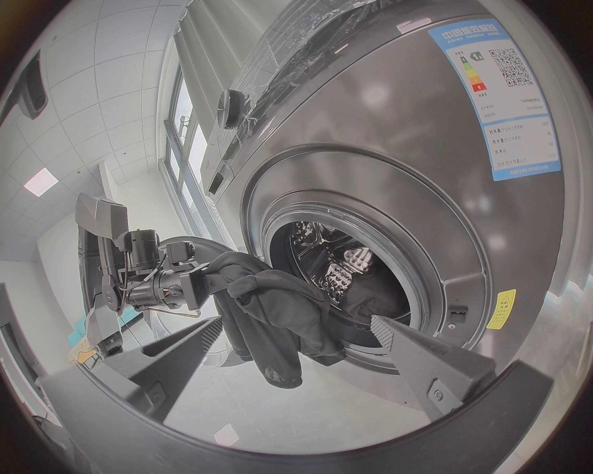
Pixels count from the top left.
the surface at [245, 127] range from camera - 17.8cm
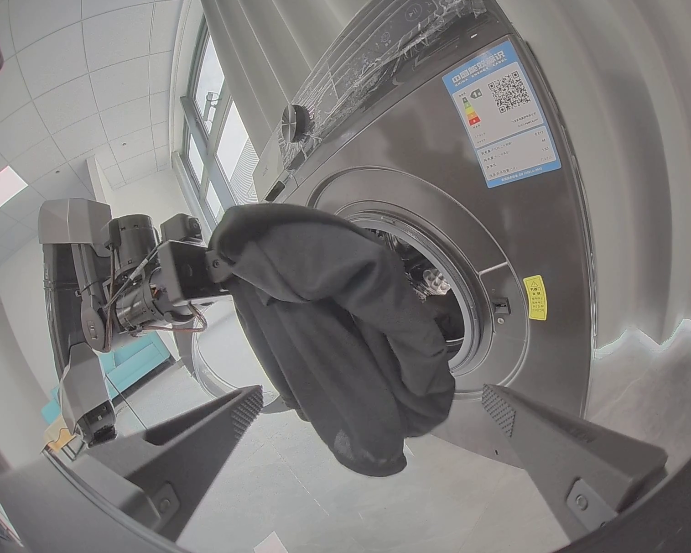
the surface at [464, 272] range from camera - 25.8cm
